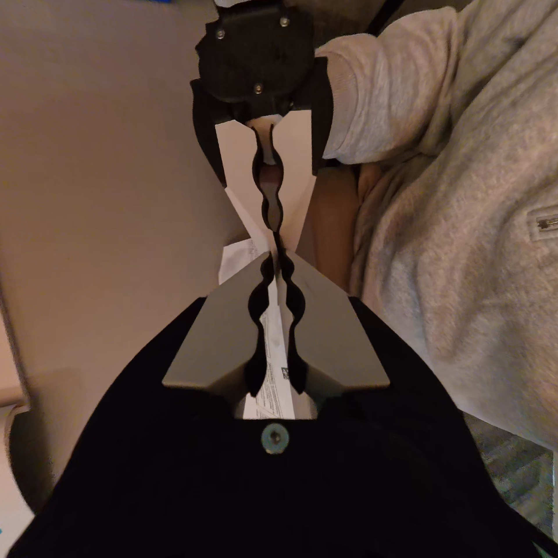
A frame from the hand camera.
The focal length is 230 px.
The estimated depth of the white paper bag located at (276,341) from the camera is 14.3 cm.
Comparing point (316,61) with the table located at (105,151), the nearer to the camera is point (316,61).
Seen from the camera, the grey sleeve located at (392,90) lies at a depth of 25.3 cm.
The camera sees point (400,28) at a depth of 25.2 cm.
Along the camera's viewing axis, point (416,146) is 33.3 cm out.
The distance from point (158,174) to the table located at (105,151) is 4.9 cm.
